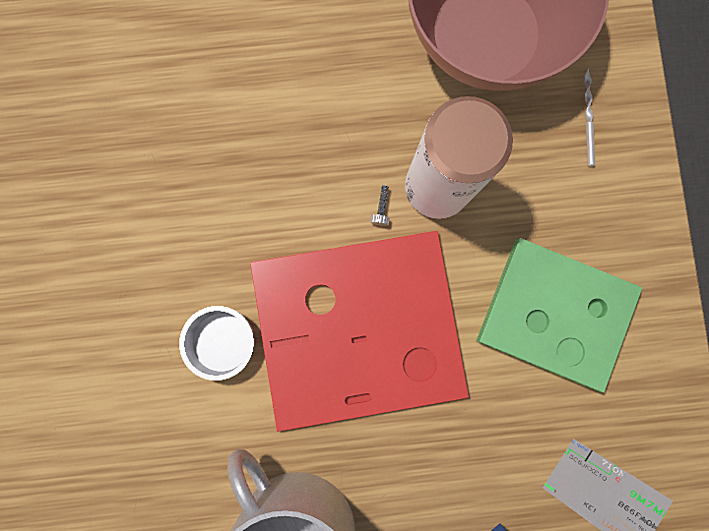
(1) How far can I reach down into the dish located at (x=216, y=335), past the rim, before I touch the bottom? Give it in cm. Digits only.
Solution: 1.9
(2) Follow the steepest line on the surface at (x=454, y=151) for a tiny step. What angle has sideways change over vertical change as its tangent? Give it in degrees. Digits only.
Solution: 90
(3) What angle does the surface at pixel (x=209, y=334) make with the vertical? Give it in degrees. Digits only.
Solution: 90
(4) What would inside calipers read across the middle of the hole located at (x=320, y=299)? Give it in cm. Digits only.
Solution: 2.4
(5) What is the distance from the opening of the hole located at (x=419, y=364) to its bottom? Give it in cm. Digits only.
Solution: 0.5
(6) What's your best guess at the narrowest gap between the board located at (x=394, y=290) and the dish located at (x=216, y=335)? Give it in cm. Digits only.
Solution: 0.5
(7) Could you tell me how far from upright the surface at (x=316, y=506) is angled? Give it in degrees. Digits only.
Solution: 0
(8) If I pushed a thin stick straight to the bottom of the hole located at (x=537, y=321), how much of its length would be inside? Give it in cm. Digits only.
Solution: 0.6
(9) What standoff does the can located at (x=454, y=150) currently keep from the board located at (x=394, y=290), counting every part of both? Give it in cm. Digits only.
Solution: 1.0
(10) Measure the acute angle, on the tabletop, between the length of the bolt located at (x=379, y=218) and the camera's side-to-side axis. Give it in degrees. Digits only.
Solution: 81
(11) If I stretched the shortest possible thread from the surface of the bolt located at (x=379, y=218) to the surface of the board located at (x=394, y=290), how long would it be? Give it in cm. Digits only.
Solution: 1.1
